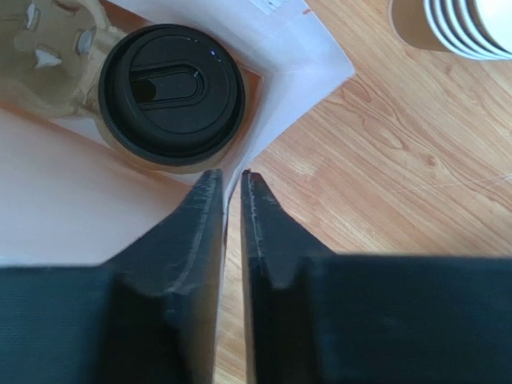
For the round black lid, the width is 3.3 in.
